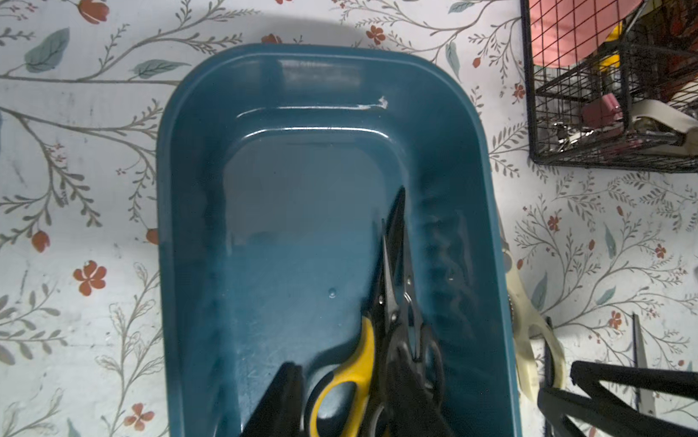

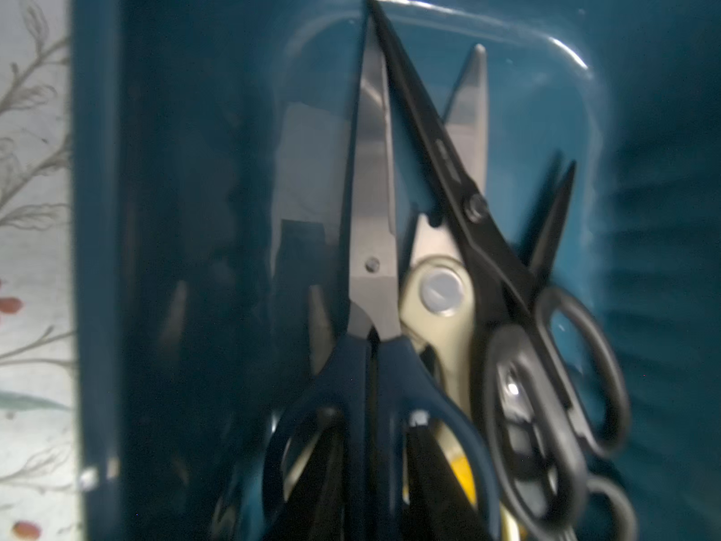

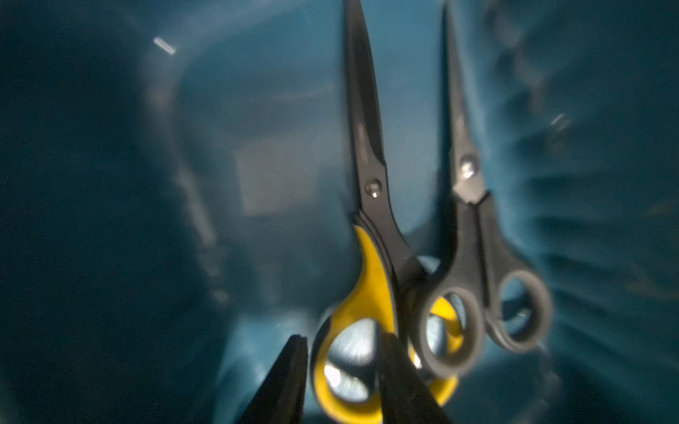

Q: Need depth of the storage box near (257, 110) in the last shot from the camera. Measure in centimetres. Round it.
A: 10
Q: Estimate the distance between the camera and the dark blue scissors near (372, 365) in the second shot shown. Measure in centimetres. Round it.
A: 9
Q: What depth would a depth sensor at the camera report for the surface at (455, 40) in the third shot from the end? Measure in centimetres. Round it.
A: 24
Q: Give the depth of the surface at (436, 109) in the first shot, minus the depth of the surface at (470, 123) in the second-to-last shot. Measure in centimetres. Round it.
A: 6
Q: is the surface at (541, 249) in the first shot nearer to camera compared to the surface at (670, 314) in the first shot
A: Yep.
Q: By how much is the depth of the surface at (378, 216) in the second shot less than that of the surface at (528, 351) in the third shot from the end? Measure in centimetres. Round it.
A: 14
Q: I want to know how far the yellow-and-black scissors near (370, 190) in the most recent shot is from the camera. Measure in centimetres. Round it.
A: 10
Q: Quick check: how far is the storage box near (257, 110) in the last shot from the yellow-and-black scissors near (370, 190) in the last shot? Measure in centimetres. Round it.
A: 6
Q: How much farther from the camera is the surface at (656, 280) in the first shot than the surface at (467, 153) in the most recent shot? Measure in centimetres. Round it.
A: 19
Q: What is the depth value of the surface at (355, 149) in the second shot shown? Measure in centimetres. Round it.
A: 10
